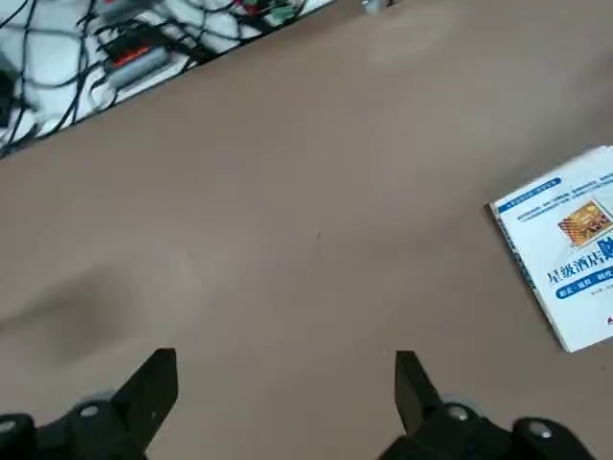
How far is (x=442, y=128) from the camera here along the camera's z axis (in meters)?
0.533

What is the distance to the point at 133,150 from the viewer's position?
54.9 cm

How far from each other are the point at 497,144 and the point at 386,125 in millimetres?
162

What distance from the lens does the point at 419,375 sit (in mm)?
119

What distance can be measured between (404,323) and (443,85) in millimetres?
348

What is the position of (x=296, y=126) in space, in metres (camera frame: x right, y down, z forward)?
(-0.017, -0.159, 0.540)

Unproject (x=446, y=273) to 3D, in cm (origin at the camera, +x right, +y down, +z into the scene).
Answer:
(20.0, 5.5, 53.5)

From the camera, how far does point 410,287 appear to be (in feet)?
1.764

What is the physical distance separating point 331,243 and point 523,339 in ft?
1.016

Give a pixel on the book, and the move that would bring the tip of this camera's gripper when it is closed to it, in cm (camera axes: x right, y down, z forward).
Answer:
[564,250], offset (35.7, -3.0, 34.4)

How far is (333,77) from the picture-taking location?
537 mm

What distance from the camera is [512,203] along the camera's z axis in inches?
20.03

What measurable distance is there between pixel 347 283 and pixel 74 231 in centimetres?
41.6

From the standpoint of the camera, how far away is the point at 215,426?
21.86 inches

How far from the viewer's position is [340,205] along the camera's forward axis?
1.773ft
